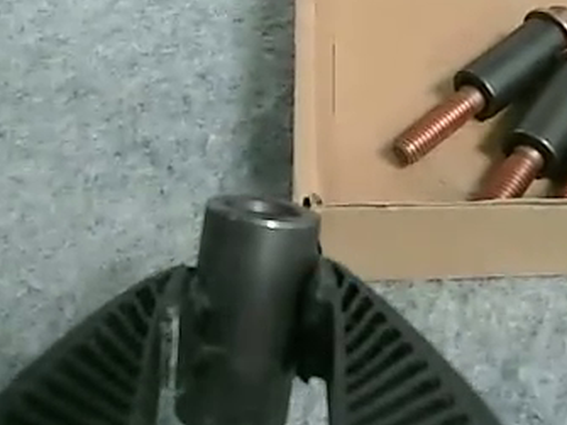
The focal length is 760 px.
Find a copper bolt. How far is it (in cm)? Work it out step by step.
Position in the image: (442, 121)
Edge pixels: (397, 155), (480, 92)
Apparent span = √((480 - 397)² + (155 - 92)²) = 104 px
Real span ≈ 3.3 cm
Distance from the camera = focal length × real span / apparent span = 760 × 3.3 / 104 = 24.1 cm
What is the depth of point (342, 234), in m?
0.191
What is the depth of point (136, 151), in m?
0.254
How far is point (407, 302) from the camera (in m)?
0.207
